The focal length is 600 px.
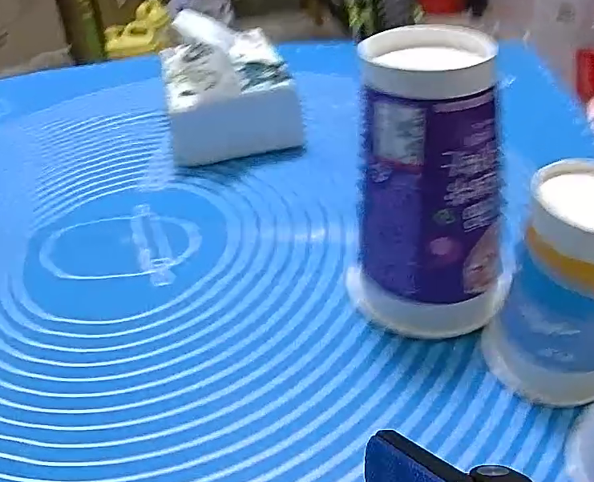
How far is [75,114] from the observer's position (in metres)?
0.526

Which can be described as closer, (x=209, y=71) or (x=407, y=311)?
(x=407, y=311)

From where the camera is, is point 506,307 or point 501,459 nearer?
point 501,459

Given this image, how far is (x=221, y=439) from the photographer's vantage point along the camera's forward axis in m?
0.238

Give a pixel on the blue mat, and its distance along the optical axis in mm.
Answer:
(110, 376), 269 mm

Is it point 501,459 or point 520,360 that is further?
point 520,360

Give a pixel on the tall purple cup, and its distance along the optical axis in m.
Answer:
(430, 184), 0.236 m

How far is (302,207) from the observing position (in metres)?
0.369

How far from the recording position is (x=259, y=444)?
0.235 metres

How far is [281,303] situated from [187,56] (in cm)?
23.9

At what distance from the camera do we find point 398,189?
24.4cm

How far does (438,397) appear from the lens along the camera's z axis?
0.817 feet

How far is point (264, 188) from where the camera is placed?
0.390 meters

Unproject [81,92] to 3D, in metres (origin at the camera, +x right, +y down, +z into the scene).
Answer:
(-0.215, -0.156, 0.573)

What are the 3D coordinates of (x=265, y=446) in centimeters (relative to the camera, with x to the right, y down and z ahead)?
(-1.1, 8.4, 23.4)

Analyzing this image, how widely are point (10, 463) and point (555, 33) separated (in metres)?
1.549

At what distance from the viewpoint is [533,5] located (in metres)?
1.397

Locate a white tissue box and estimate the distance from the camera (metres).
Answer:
[234,100], 0.396 metres

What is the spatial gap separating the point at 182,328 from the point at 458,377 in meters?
0.136

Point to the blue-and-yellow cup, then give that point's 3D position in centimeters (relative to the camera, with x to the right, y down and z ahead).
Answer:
(575, 280), at (10.6, 1.3, 21.0)

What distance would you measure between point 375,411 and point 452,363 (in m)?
0.045
